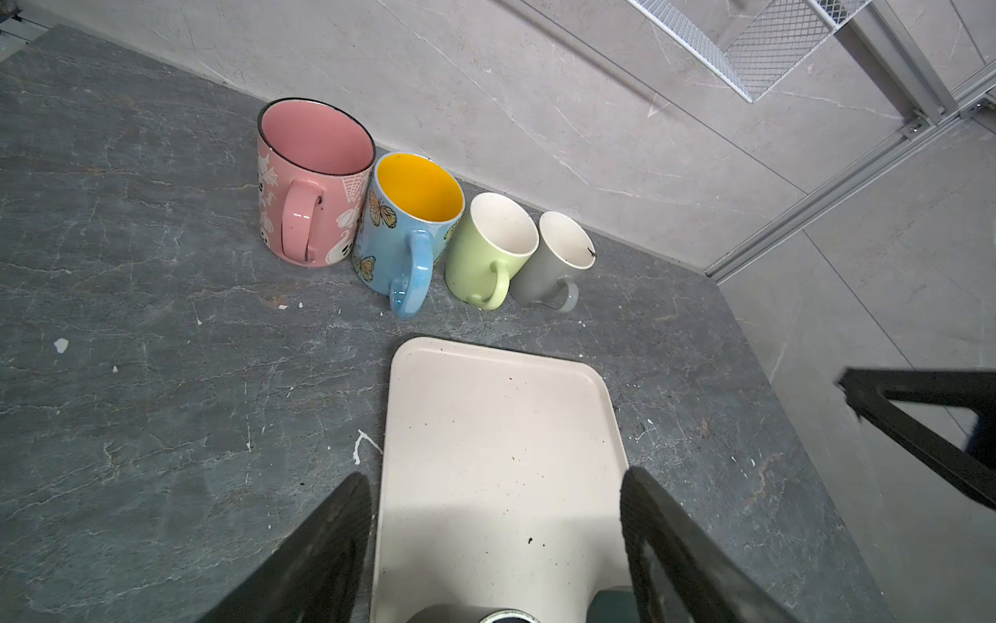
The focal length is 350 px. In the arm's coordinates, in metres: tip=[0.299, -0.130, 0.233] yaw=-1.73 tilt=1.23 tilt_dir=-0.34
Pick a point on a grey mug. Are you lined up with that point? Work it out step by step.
Grey mug: at (562, 258)
Spot straight below the gripper: (350, 574)
Error right in the picture ≈ 0.155 m
Error up in the picture ≈ 0.283 m
Picture right, in the arm's axes = (cos(yaw), sin(yaw)) = (cos(-1.73), sin(-1.73)) = (-0.159, -0.987)
Picture up, in the arm's axes = (-sin(yaw), cos(yaw)) = (0.987, -0.159)
Move = error right × picture right + error up × picture up = 0.155 × (-0.159, -0.987) + 0.283 × (0.987, -0.159) = (0.255, -0.198) m
Goal = tip + move = (0.299, -0.130) + (0.255, -0.198) = (0.554, -0.328) m
Length of the move = √(0.255² + (-0.198)²) = 0.323 m
Lined up (within 0.02 m)? 0.323 ≥ 0.02, so no
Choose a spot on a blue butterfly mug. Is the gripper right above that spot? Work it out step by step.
Blue butterfly mug: at (406, 249)
Spot straight below the gripper: (350, 574)
Error right in the picture ≈ -0.023 m (measured parallel to the ground, though from here the point appears right of the landing spot)
Error up in the picture ≈ 0.210 m
Picture right, in the arm's axes = (cos(yaw), sin(yaw)) = (cos(-1.73), sin(-1.73)) = (-0.159, -0.987)
Picture up, in the arm's axes = (-sin(yaw), cos(yaw)) = (0.987, -0.159)
Move = error right × picture right + error up × picture up = -0.023 × (-0.159, -0.987) + 0.210 × (0.987, -0.159) = (0.211, -0.011) m
Goal = tip + move = (0.299, -0.130) + (0.211, -0.011) = (0.510, -0.141) m
Length of the move = √(0.211² + (-0.011)²) = 0.211 m
Lined up (within 0.02 m)? 0.211 ≥ 0.02, so no
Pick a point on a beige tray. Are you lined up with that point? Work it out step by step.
Beige tray: at (506, 455)
Spot straight below the gripper: (350, 574)
Error right in the picture ≈ 0.122 m
Error up in the picture ≈ 0.091 m
Picture right, in the arm's axes = (cos(yaw), sin(yaw)) = (cos(-1.73), sin(-1.73)) = (-0.159, -0.987)
Picture up, in the arm's axes = (-sin(yaw), cos(yaw)) = (0.987, -0.159)
Move = error right × picture right + error up × picture up = 0.122 × (-0.159, -0.987) + 0.091 × (0.987, -0.159) = (0.070, -0.135) m
Goal = tip + move = (0.299, -0.130) + (0.070, -0.135) = (0.369, -0.265) m
Length of the move = √(0.070² + (-0.135)²) = 0.152 m
Lined up (within 0.02 m)? 0.152 ≥ 0.02, so no
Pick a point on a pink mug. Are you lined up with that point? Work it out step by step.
Pink mug: at (316, 146)
Spot straight below the gripper: (350, 574)
Error right in the picture ≈ -0.121 m
Error up in the picture ≈ 0.283 m
Picture right, in the arm's axes = (cos(yaw), sin(yaw)) = (cos(-1.73), sin(-1.73)) = (-0.159, -0.987)
Picture up, in the arm's axes = (-sin(yaw), cos(yaw)) = (0.987, -0.159)
Move = error right × picture right + error up × picture up = -0.121 × (-0.159, -0.987) + 0.283 × (0.987, -0.159) = (0.299, 0.074) m
Goal = tip + move = (0.299, -0.130) + (0.299, 0.074) = (0.598, -0.056) m
Length of the move = √(0.299² + 0.074²) = 0.308 m
Lined up (within 0.02 m)? 0.308 ≥ 0.02, so no
